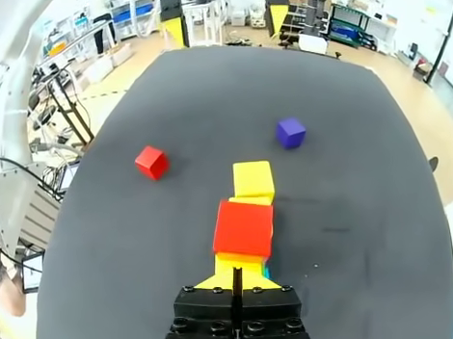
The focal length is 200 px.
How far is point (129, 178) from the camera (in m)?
0.262
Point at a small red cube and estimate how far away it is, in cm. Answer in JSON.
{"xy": [152, 162], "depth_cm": 24.0}
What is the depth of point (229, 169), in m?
0.270
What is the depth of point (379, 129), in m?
0.322
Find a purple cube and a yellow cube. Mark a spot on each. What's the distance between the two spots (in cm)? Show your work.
Purple cube: at (291, 131), depth ≈ 26.6 cm
Yellow cube: at (253, 179), depth ≈ 15.6 cm
Difference across the image ≈ 9.5 cm
Depth difference = 26.6 − 15.6 = 11.0 cm
Straight-line distance = √(difference across the image² + depth difference²) = √(9.5² + 11.0²) = 14.5 cm
